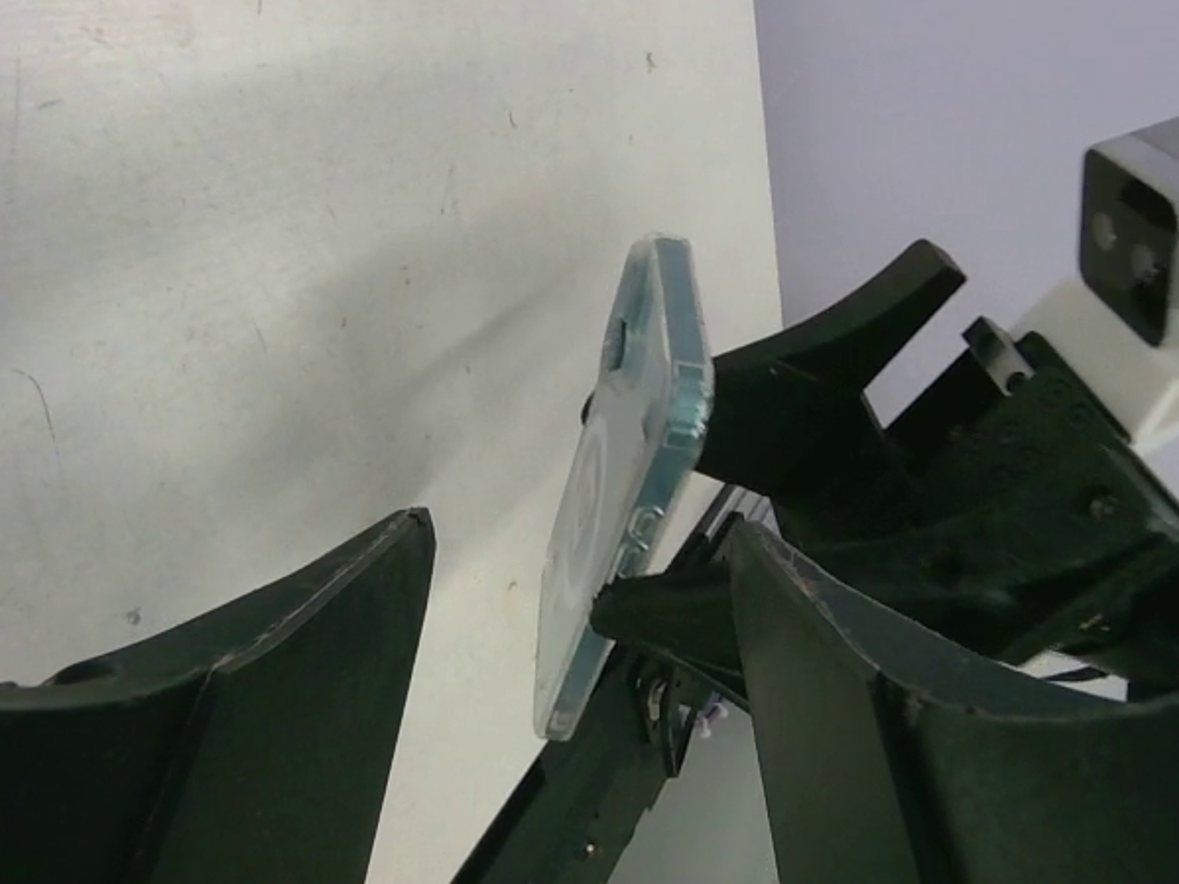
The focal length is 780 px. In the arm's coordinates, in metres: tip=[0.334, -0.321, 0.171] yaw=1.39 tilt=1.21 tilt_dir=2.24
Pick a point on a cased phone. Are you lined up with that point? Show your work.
Cased phone: at (628, 497)
Going straight down, the gripper lands at: (134, 471)
Error right in the image ≈ 0.027 m
Error up in the image ≈ 0.003 m
Image right, in the arm's axes = (cos(yaw), sin(yaw)) = (cos(1.39), sin(1.39)) = (0.180, 0.984)
Image up, in the arm's axes = (-sin(yaw), cos(yaw)) = (-0.984, 0.180)
Move = error right × image right + error up × image up = 0.027 × (0.180, 0.984) + 0.003 × (-0.984, 0.180) = (0.002, 0.027) m
New position = tip + move = (0.334, -0.321) + (0.002, 0.027) = (0.336, -0.294) m
Distance to move = √(0.002² + 0.027²) = 0.027 m
Lined up (within 0.02 m)? 0.027 ≥ 0.02, so no
